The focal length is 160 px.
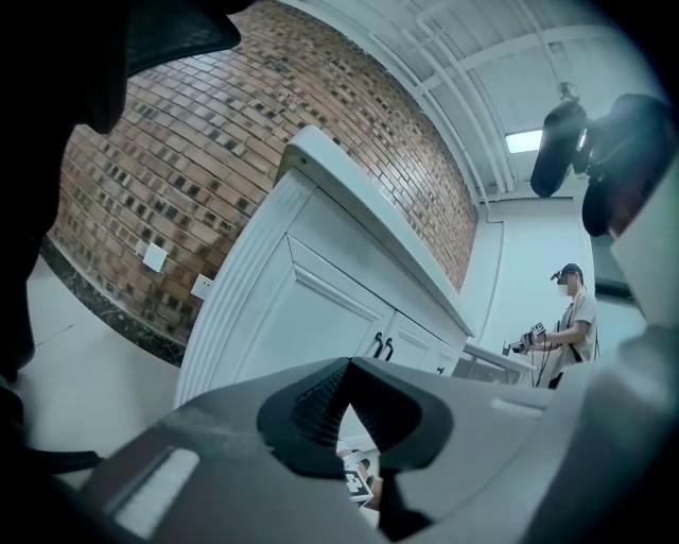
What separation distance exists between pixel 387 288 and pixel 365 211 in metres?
0.167

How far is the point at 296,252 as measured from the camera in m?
0.229

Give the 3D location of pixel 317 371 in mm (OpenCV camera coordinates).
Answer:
(-15, 56, 84)

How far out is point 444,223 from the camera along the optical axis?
4.133 feet

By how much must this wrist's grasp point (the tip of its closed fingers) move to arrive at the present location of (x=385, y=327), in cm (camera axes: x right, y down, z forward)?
(8.8, 6.9, 23.8)

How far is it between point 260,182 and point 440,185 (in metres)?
1.425

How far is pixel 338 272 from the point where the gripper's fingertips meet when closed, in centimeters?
17.0

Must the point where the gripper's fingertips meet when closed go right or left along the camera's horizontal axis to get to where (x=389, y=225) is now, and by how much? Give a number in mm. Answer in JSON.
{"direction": "right", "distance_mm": 70}

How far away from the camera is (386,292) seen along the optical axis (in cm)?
33.2

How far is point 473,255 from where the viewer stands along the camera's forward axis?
1.672 meters

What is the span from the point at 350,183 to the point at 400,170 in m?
0.989

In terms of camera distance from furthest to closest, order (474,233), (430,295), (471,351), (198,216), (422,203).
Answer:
(474,233) → (422,203) → (471,351) → (198,216) → (430,295)

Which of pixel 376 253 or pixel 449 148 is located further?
pixel 449 148

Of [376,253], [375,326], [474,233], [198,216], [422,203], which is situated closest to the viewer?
[376,253]

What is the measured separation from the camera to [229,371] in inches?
7.55

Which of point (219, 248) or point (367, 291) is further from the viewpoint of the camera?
point (219, 248)

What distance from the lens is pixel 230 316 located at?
0.190m

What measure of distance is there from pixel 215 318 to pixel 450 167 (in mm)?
2042

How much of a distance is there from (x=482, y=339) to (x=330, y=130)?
2.063 m

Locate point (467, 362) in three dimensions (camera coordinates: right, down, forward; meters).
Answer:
(1.172, 0.843, 1.179)

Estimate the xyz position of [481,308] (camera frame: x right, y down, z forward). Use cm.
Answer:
(144.0, 36.4, 135.7)

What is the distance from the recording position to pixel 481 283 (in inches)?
58.04

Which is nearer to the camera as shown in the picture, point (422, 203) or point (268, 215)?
point (268, 215)

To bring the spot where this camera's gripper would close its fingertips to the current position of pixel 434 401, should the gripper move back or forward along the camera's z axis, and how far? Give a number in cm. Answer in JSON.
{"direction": "back", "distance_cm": 5.9}

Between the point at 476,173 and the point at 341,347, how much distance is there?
232.7 cm

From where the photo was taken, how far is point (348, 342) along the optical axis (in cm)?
30.4

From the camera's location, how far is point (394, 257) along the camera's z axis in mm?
330
